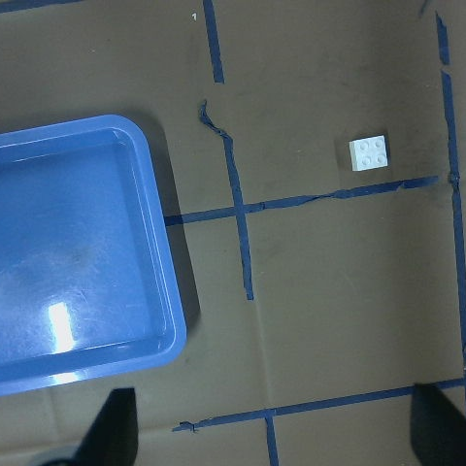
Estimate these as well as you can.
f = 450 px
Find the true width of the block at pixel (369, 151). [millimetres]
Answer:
Roughly 39mm.
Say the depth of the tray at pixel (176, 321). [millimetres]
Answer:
About 473mm from the camera.
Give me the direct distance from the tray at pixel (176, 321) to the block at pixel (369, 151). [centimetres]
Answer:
Estimated: 26.6cm.
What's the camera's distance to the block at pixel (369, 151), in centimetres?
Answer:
Depth: 46.4cm.
